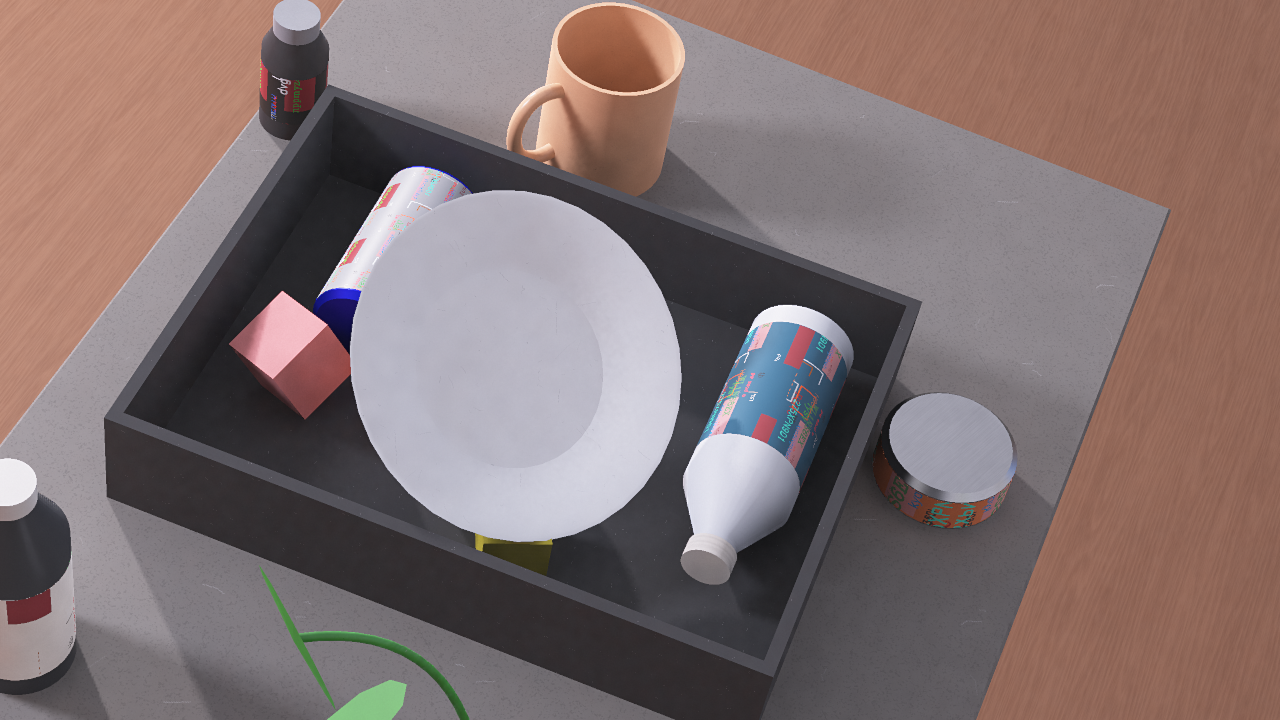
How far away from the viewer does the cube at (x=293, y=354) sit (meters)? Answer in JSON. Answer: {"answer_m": 1.48}
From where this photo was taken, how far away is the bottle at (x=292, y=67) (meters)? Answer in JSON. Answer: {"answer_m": 1.62}
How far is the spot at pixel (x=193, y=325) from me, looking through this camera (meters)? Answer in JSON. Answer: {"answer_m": 1.48}
